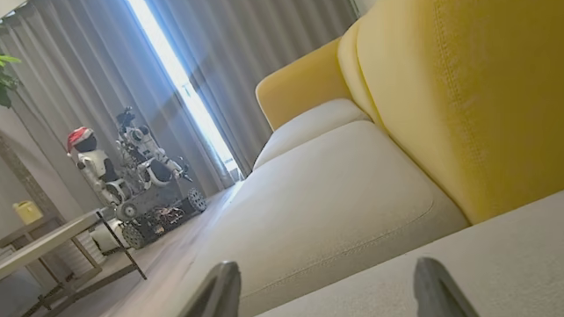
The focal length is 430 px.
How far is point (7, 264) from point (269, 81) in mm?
1895

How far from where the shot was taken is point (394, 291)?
1.279 feet

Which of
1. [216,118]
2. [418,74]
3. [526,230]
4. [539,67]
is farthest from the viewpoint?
[216,118]

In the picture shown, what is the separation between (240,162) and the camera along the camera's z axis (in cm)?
402.6

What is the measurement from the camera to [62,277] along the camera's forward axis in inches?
123.56

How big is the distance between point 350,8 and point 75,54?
232.6 centimetres

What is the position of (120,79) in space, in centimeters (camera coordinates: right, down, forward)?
(-135.7, -64.7, 398.1)

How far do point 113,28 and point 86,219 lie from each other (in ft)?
6.722

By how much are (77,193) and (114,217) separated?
54.7 cm

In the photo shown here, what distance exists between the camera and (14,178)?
3.569 m

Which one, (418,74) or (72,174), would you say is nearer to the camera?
(418,74)

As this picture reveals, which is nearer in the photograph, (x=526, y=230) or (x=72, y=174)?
(x=526, y=230)

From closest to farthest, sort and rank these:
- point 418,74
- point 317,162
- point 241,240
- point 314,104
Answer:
1. point 418,74
2. point 241,240
3. point 317,162
4. point 314,104

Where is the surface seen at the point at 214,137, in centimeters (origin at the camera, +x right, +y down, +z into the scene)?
(-58.9, -17.3, 401.4)

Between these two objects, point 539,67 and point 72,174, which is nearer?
point 539,67

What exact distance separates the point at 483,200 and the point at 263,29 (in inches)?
135.28

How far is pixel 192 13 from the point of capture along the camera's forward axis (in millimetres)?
3853

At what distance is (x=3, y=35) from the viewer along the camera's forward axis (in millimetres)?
3993

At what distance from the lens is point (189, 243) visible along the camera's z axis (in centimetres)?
275.8

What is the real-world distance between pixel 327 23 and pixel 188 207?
1882mm

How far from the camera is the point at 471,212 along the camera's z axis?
2.110ft

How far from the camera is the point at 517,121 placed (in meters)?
0.547

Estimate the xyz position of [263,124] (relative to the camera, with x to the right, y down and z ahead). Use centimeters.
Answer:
(-15.2, -28.8, 395.8)
